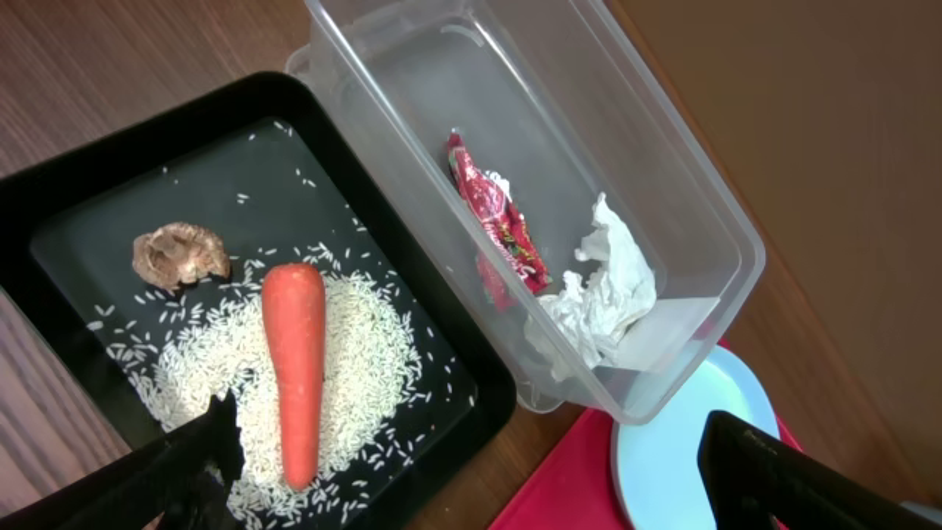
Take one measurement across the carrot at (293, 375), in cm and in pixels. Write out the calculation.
Real span ~ 13.0 cm
Edge pixels: (293, 264), (293, 488)
Span in pixels = 488 - 264 = 224 px
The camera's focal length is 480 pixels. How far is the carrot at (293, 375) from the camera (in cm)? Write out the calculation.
Depth = focal length * real span / span in pixels = 480 * 13.0 / 224 = 27.9 cm
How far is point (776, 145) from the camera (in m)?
0.456
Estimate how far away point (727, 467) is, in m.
0.085
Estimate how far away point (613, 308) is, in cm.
33.4
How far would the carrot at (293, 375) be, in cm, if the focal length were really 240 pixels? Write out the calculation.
Depth = focal length * real span / span in pixels = 240 * 13.0 / 224 = 13.9 cm
